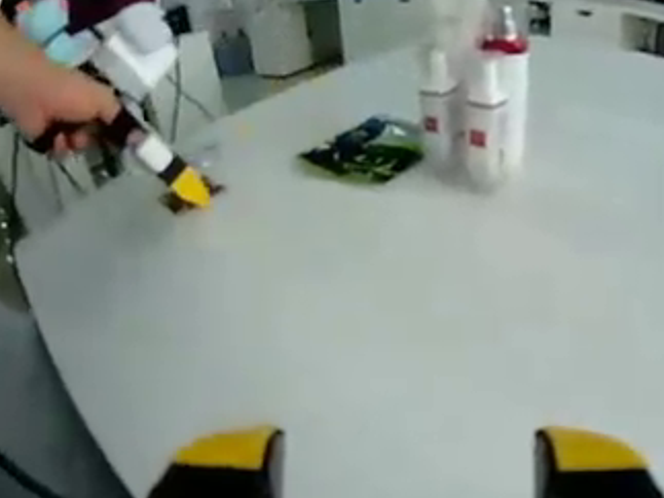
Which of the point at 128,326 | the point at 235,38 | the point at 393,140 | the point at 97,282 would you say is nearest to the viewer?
the point at 128,326

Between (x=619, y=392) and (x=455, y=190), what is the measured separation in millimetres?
227

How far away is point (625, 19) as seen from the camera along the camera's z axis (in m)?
1.661

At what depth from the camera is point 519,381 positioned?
0.205 meters

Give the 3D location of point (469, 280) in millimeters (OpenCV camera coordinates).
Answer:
(90, 21, 273)

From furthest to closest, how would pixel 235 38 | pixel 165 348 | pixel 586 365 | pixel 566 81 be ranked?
pixel 235 38 > pixel 566 81 > pixel 165 348 > pixel 586 365

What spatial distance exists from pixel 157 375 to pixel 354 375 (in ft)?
0.420

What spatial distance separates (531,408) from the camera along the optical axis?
190mm

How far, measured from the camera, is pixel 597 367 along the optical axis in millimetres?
198

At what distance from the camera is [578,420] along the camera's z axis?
177mm

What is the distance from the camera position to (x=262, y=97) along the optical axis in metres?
3.310

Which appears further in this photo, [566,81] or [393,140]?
[566,81]

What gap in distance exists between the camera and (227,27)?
3.992 metres

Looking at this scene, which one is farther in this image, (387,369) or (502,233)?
(502,233)

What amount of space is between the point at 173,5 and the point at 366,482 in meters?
5.057

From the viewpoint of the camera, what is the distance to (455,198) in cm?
35.4

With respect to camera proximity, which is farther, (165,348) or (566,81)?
(566,81)

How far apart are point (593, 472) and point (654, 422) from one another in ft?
0.472

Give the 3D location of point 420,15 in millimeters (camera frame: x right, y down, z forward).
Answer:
(535, -1546, 2506)

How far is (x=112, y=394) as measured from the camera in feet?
0.801

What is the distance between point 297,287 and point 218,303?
5.8 centimetres

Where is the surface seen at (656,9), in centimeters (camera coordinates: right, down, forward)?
(187.8, -146.7, 173.1)

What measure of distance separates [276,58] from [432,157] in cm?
369.9
